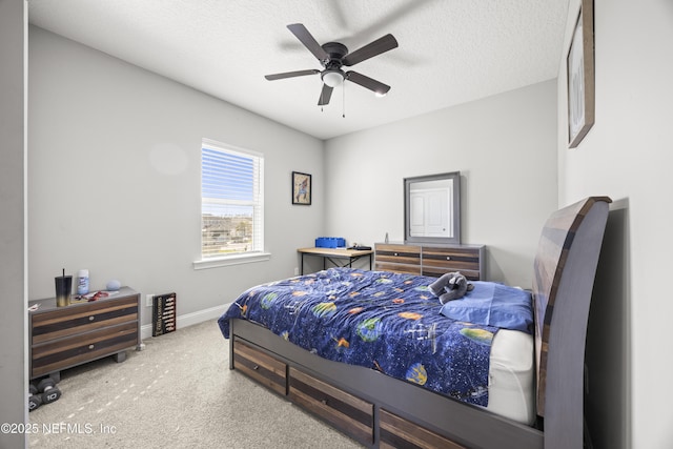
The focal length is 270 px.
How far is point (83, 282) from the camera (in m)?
2.426
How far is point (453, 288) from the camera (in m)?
1.903
